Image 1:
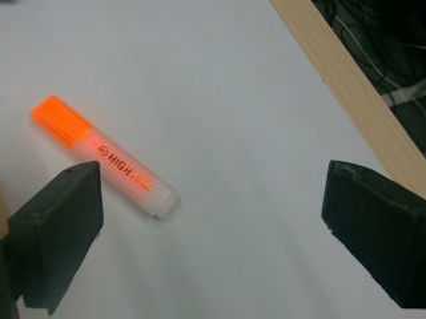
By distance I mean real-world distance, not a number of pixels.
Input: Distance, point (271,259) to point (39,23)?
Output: 269 millimeters.
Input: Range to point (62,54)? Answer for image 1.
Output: 226 millimeters.
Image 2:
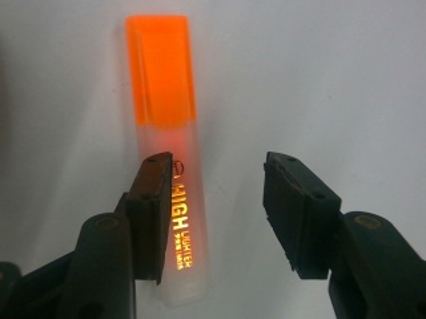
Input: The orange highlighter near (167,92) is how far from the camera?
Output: 106 millimeters.
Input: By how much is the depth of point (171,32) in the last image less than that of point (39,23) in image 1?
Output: 123 millimeters.
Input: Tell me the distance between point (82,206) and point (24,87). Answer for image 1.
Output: 177 millimeters.
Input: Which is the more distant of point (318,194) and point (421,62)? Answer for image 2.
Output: Point (421,62).
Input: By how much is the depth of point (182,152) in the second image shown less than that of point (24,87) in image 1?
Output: 98 millimeters.
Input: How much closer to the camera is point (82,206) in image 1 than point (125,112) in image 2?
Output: 35 millimeters.
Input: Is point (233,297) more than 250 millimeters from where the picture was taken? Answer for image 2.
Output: No.
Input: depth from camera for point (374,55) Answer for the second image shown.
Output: 157 millimeters.
